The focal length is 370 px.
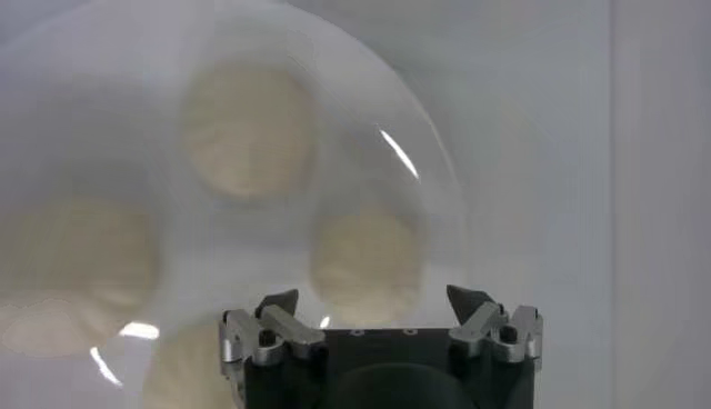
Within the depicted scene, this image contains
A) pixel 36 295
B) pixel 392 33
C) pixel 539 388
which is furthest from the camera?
pixel 539 388

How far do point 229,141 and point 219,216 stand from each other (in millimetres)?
46

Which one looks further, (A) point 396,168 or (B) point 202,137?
(A) point 396,168

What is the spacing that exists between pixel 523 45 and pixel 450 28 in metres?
0.068

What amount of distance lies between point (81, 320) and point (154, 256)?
1.98 inches

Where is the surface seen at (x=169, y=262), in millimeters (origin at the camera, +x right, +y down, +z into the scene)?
(-112, 32, 215)

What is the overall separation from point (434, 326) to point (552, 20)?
0.267 m

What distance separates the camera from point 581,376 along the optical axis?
0.327 metres

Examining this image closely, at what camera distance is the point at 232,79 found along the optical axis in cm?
22.3

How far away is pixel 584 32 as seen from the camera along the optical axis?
315 millimetres

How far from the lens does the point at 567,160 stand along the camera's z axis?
0.312m

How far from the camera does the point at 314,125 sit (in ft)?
0.786

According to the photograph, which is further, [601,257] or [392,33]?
[601,257]

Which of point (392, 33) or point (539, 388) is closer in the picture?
point (392, 33)

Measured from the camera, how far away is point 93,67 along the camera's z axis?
0.200 m

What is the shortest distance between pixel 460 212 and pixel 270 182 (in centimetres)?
14.1

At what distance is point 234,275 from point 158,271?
0.141 ft

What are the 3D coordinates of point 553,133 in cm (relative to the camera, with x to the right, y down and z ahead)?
(16.3, -6.3, 30.7)

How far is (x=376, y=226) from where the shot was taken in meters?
0.255

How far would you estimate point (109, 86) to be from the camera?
20.3cm

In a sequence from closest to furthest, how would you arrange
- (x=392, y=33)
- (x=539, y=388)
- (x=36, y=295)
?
(x=36, y=295) < (x=392, y=33) < (x=539, y=388)

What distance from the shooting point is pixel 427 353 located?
0.149 m

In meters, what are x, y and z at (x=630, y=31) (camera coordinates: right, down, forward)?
(0.242, -0.158, 0.326)
